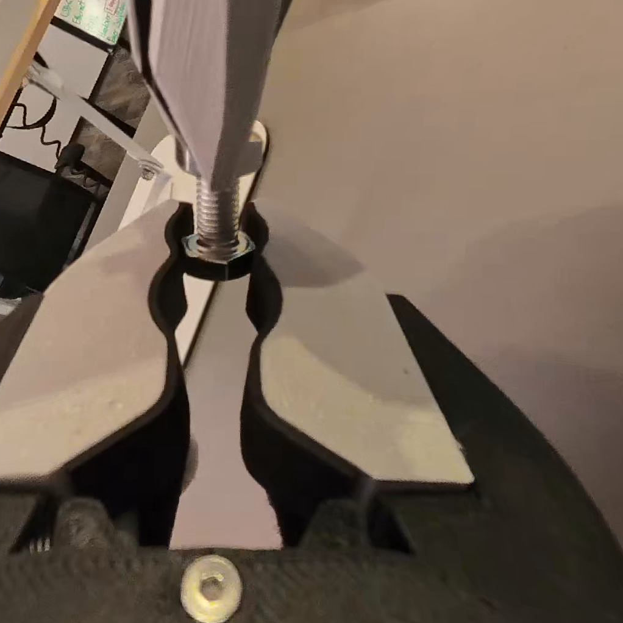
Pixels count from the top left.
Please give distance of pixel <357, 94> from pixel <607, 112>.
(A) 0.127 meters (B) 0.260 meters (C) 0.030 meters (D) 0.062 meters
A
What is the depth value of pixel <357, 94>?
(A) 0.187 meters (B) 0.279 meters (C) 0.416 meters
B
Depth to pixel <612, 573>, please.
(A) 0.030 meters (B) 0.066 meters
B
